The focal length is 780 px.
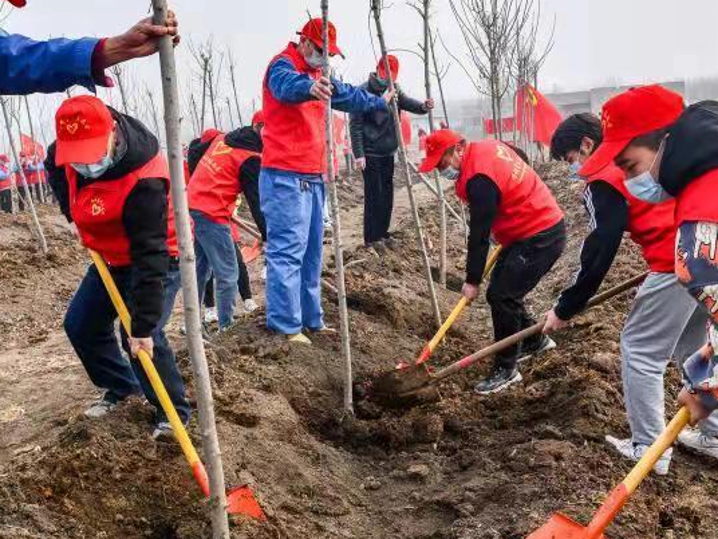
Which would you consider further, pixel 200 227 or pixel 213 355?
pixel 200 227

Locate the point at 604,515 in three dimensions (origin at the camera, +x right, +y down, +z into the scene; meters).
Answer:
(0.80, 0.80, 2.45)

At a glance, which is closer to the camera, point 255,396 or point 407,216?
point 255,396

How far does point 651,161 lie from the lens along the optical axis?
238cm

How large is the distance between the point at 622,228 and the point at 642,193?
1085mm

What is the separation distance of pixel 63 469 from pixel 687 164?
2.54 metres

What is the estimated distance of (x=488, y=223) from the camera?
4718 millimetres

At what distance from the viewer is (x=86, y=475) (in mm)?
3088

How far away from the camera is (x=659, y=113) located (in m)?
2.31

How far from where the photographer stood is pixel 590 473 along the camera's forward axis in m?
3.25

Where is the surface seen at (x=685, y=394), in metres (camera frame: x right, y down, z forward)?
(0.87, 0.33, 2.02)

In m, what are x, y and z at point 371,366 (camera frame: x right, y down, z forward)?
(0.09, 0.67, 5.30)

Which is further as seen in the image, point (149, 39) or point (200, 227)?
point (200, 227)

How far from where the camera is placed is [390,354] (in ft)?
18.3

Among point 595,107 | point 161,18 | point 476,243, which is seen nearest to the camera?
point 161,18

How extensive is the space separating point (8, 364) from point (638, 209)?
5.19 metres

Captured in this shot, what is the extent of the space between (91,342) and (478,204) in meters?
2.31

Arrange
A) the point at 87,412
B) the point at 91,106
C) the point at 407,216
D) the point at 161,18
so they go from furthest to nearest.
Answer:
the point at 407,216 → the point at 87,412 → the point at 91,106 → the point at 161,18

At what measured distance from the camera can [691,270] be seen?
70.1 inches

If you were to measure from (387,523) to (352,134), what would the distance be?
6743mm

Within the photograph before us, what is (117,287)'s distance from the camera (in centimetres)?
366

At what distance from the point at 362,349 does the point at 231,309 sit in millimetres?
1510

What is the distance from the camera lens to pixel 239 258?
7412 mm
